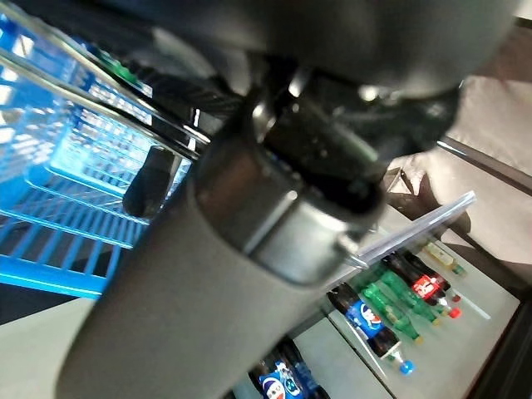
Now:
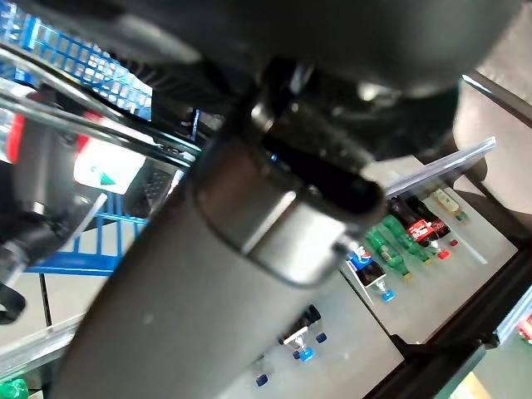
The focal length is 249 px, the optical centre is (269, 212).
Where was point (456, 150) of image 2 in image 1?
[439, 205]
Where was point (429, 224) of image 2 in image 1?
[433, 280]
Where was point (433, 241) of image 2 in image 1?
[441, 298]
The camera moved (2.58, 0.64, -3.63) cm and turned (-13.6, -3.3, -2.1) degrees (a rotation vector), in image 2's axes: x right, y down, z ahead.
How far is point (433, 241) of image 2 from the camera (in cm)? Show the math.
Match in image 1: (441, 298)
Lens distortion: small
Without the rotation = (441, 298) rotated by (13.6, 3.3, 2.1) degrees = (451, 244)
Shift in x = 451 - 433 = 18 px
Pixels from centre = 451 - 269 = 182 px
Depth = (focal length * move right - pixels from centre * move ahead) / shift = (249 * 2.58 - 182 * (-3.63)) / 18 = (642.42 - (-660.66)) / 18 = 1303.08 / 18 = 72.4 cm
